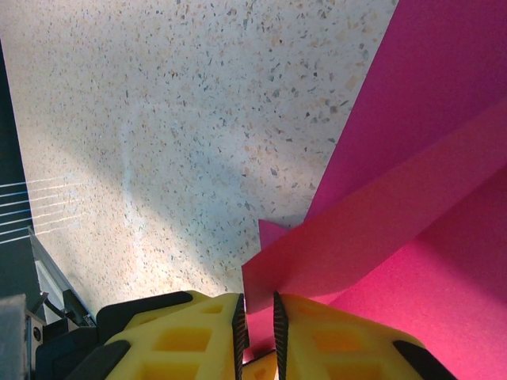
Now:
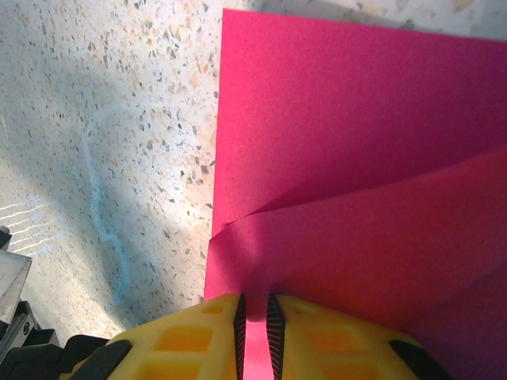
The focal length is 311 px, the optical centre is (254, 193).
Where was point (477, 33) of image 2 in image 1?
out of view
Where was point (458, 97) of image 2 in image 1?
out of view
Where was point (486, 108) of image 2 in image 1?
out of view
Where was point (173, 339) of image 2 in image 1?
on the gripper
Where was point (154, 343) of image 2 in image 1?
on the gripper
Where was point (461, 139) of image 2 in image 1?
out of view
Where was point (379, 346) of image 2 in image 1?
on the gripper
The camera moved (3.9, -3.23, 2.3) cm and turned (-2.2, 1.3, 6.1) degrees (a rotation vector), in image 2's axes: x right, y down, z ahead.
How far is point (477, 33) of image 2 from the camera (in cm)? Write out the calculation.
Match in image 1: out of view, so can't triangulate
Depth by eye: about 4.5 cm
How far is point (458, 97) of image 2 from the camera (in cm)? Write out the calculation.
Match in image 1: out of view, so can't triangulate
Depth by eye: about 4.7 cm
